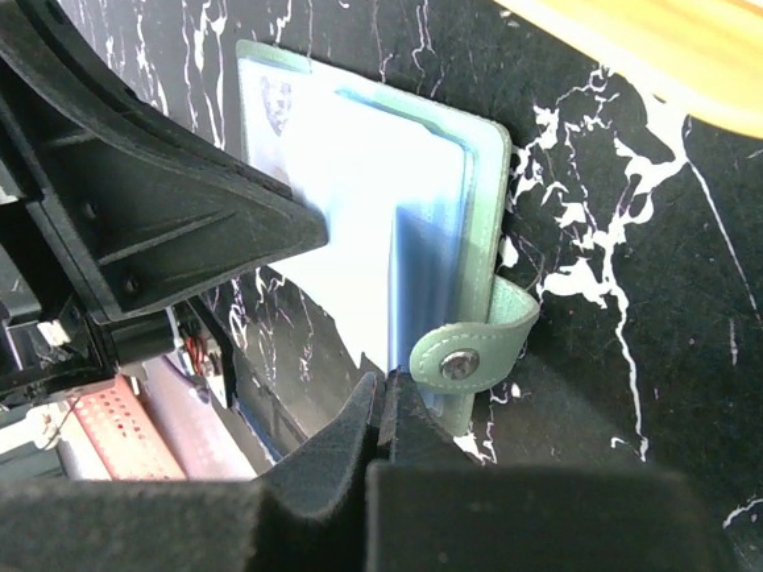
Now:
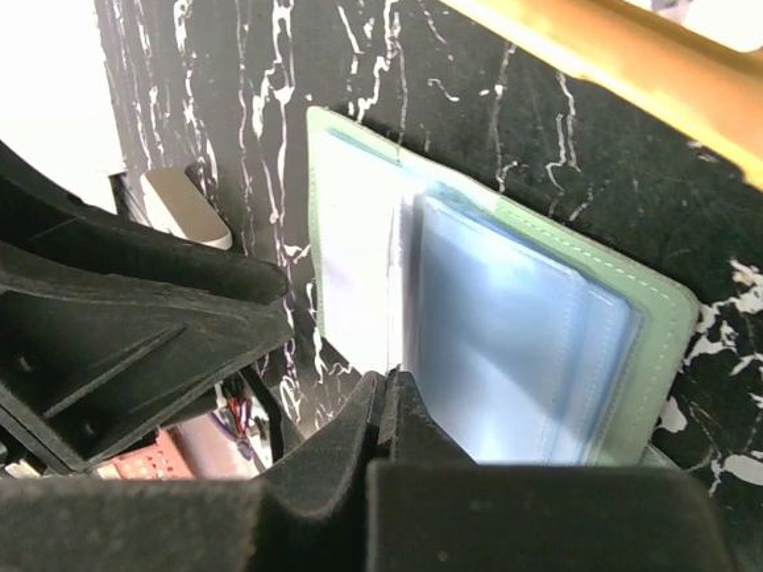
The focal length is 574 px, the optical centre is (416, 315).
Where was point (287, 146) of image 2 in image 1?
[224, 75]
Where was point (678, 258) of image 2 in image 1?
[501, 113]
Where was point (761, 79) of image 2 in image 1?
out of view
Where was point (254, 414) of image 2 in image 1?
[209, 351]
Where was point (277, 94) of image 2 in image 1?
[213, 25]
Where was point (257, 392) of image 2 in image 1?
[210, 326]
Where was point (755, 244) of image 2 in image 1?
[547, 89]
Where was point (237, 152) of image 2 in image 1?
[184, 89]
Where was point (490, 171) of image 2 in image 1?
[375, 66]
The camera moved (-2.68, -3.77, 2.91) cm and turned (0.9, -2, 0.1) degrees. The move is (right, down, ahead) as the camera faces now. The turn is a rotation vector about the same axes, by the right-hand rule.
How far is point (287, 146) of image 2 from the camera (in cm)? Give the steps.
Same point in image 1: (224, 75)
Lens distortion: small
Without the rotation = (224, 75) rotated by (-0.9, 2, -0.1) degrees = (247, 88)
Shift in y = 88 − 146 = -58 px
Pixels from centre = 88 − 315 = -227 px
Depth = (focal length × move down − pixels from centre × move ahead) ÷ shift = (574 × (-3.77) − (-227) × 2.91) ÷ (-58) = (-2163.98 − (-660.57)) ÷ (-58) = -1503.41 ÷ (-58) = 25.9 cm
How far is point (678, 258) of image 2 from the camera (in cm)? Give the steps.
Same point in image 1: (501, 113)
Lens distortion: small
Without the rotation = (501, 113) rotated by (-0.9, 2, -0.1) degrees = (521, 122)
Shift in x = 521 − 678 = -157 px
Pixels from centre = 521 − 416 = 105 px
Depth = (focal length × move right − pixels from centre × move ahead) ÷ shift = (574 × (-2.68) − 105 × 2.91) ÷ (-157) = (-1538.32 − 305.55) ÷ (-157) = -1843.87 ÷ (-157) = 11.7 cm
